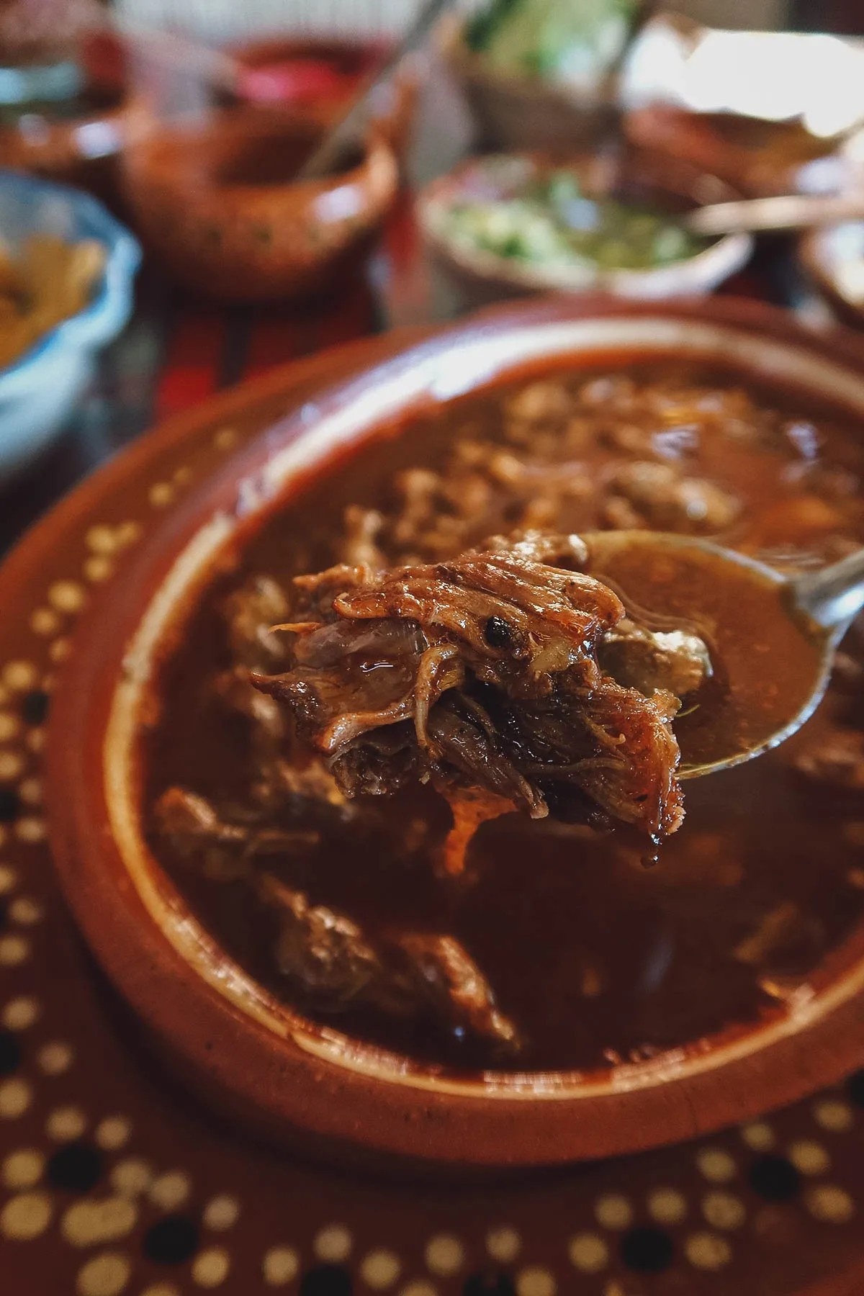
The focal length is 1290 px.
### How far back from the lens is the chunk of meat in stew at (478, 690)?
Options: 45.4 centimetres | 20.8 centimetres
20.8 centimetres

### How far is point (201, 701) from where the picture was taken?
Options: 24.4 centimetres | 51.3 centimetres
24.4 centimetres

### Along the viewing direction, how far away is point (312, 513)?
Options: 27.2 centimetres | 49.5 centimetres
27.2 centimetres

### Give the depth of point (13, 683) relative to the camera.
Options: 45.7 centimetres | 81.6 centimetres | 25.6 centimetres
25.6 centimetres

